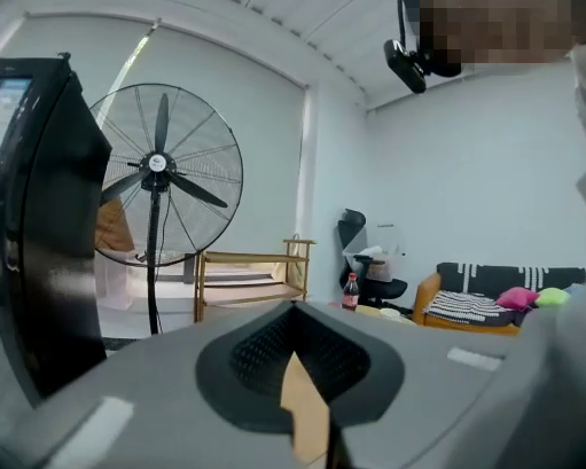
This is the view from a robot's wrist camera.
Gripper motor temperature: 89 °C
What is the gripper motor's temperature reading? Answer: 89 °C
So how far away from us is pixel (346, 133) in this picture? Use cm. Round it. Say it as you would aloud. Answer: one hundred eighty centimetres
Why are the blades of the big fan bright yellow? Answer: The fan's blades are black, not yellow.
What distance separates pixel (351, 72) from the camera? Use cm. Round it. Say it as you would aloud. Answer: one hundred sixty centimetres
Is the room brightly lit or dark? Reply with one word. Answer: Bright
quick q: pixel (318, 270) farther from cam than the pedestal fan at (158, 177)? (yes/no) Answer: yes
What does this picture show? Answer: A wide-angle view of a white-walled room with a large fan, a wooden rack, an office chair and a sofa with cushions, seen over a grey surface with a dark, hollow object on it.
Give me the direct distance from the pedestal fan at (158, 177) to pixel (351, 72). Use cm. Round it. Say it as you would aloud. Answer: two hundred forty-eight centimetres
